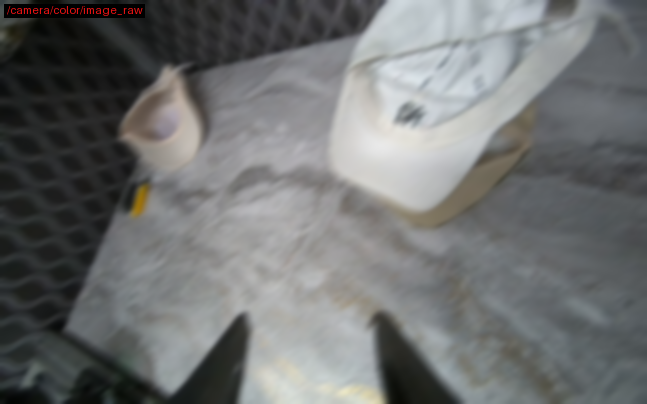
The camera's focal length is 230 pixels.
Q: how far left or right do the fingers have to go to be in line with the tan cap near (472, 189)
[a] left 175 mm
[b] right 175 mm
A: b
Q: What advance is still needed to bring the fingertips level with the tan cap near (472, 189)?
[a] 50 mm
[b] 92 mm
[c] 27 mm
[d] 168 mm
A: d
